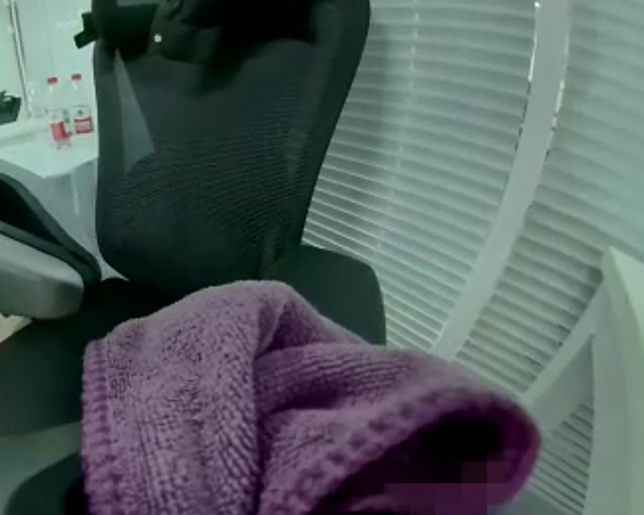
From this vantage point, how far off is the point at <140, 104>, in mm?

436 millimetres.

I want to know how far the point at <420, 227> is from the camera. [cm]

48.9 centimetres.

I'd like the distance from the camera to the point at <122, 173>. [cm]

47.3 centimetres.

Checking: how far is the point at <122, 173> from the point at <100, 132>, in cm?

11.0 centimetres.

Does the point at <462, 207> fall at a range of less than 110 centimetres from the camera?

Yes.

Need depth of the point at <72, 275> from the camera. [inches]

3.1 inches.

